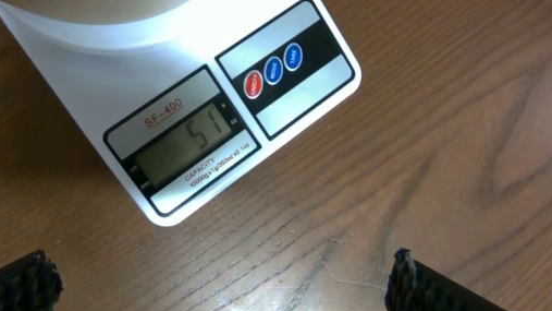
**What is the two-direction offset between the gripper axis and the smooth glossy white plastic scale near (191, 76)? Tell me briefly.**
Move 0.7in to the left and 1.0in up.

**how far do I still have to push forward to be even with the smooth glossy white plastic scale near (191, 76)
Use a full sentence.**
Ignoring sideways offset, the smooth glossy white plastic scale near (191, 76) is ahead of the fingertips along the tool axis by 4.7in.

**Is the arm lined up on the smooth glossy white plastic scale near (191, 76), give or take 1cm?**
No.

